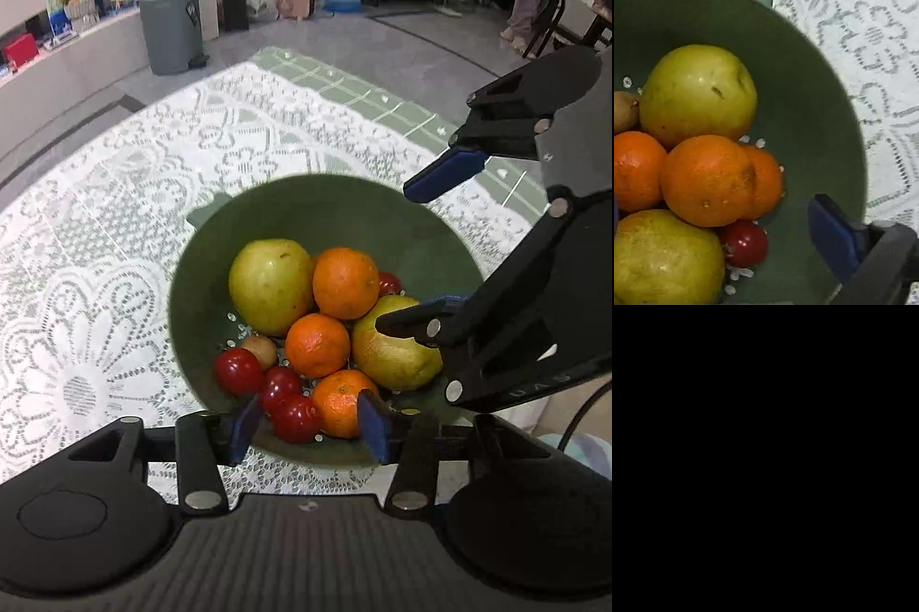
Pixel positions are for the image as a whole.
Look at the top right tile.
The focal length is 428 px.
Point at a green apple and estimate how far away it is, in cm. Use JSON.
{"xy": [698, 89], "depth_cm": 22.2}
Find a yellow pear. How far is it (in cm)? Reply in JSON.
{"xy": [658, 267], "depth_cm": 18.6}
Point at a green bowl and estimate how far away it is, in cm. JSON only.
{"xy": [635, 18], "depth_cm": 23.7}
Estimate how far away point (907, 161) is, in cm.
29.4
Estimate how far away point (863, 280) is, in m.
0.07
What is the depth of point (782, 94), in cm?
24.3
